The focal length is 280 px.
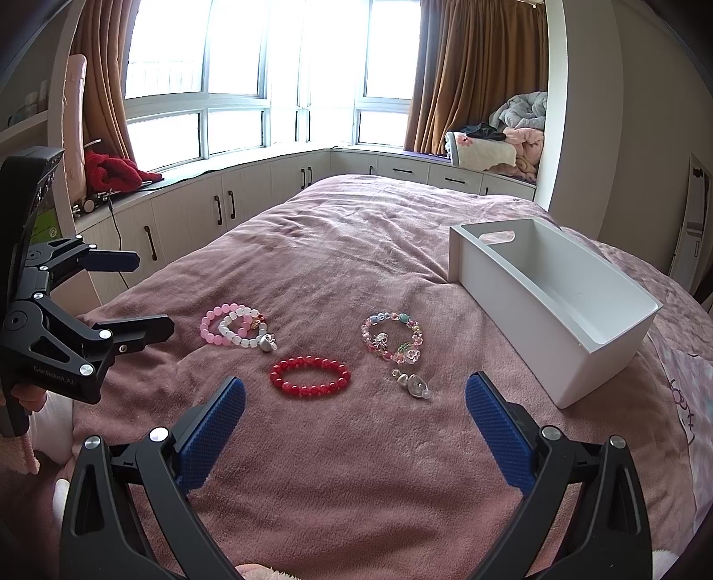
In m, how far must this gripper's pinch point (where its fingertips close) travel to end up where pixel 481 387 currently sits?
0.058

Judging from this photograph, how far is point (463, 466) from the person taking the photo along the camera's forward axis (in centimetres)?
18.4

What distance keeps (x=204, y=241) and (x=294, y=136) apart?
1.901 m

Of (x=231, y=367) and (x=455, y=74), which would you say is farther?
(x=455, y=74)

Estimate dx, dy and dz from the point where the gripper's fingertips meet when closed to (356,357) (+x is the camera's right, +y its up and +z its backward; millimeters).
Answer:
(0, -29, -167)

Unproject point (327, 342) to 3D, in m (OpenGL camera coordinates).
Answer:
(-0.032, -0.052, -0.309)

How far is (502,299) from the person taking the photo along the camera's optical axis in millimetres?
308

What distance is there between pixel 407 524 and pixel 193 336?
0.312 metres

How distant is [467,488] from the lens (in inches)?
6.61

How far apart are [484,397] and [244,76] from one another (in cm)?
235.5

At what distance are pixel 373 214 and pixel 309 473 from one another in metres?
0.553

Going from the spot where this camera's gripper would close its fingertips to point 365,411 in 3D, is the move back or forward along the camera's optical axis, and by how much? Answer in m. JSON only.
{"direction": "forward", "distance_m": 0.107}

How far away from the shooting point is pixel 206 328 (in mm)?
314

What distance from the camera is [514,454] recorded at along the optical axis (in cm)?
6.7

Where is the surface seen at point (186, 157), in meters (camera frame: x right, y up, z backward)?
(-1.080, 0.891, -1.337)

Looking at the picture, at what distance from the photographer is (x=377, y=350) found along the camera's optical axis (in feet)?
1.000

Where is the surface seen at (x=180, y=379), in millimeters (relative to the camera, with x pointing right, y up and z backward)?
(-189, -88, -241)

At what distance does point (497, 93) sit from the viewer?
1.502 m

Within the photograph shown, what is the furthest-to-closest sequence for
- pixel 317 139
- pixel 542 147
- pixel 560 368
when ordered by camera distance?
pixel 317 139 → pixel 542 147 → pixel 560 368

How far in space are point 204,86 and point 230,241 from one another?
5.006 feet

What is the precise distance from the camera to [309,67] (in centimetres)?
190.5

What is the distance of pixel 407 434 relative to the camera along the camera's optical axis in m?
0.217

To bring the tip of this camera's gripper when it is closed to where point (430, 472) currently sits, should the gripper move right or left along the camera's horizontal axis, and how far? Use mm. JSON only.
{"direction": "right", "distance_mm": 59}

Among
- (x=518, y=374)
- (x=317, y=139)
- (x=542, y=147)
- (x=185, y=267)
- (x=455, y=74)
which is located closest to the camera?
(x=518, y=374)

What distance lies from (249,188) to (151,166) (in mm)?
730

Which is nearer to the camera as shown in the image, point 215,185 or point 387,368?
point 387,368

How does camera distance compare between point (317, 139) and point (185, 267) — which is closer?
point (185, 267)
